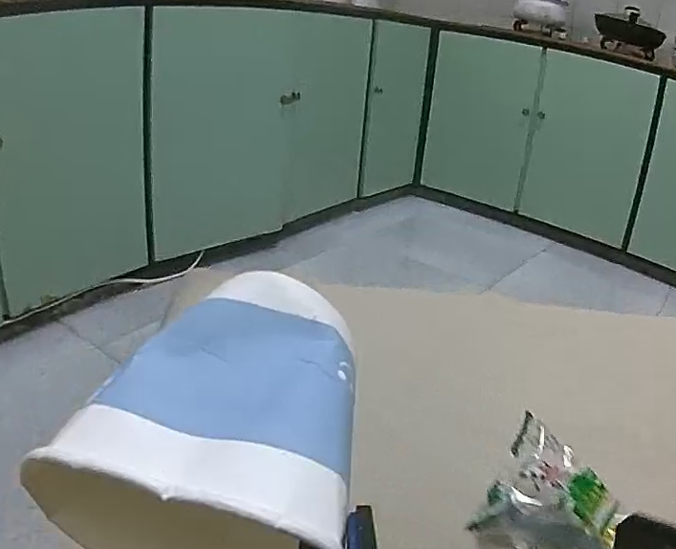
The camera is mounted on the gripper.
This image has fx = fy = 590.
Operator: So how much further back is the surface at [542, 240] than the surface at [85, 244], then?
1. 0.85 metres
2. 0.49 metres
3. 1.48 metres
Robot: 1. 0.85 metres
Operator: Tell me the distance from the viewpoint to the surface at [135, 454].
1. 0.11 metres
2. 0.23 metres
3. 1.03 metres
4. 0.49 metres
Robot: 1. 0.11 metres
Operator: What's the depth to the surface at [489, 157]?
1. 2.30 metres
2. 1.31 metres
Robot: 1. 2.30 metres
